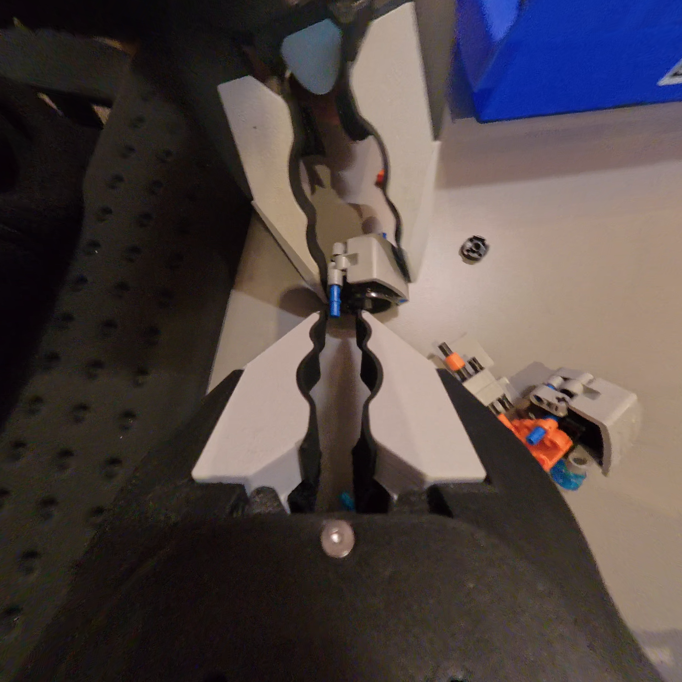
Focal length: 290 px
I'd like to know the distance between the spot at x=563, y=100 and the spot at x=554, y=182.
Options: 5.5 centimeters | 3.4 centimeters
5.5 centimeters
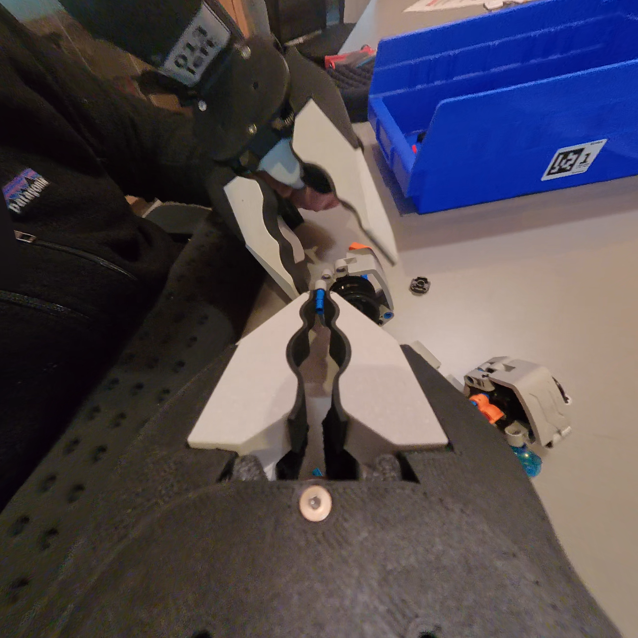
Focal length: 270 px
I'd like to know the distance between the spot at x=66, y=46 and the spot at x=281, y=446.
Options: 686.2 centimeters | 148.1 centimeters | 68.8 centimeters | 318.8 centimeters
318.8 centimeters
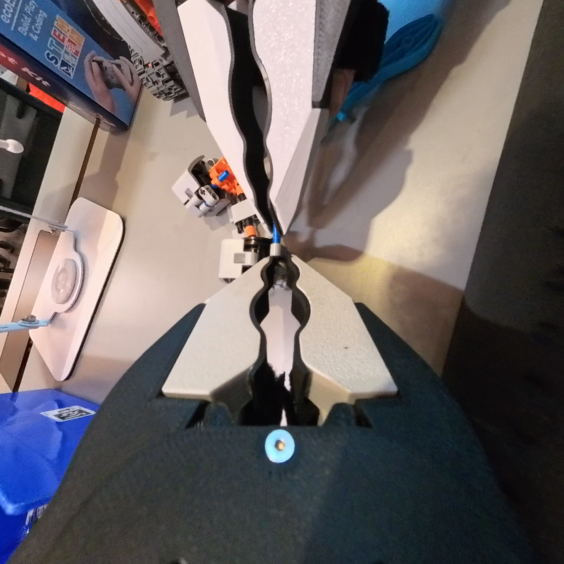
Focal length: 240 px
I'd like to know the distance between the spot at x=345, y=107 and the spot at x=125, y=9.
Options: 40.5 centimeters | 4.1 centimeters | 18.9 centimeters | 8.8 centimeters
18.9 centimeters
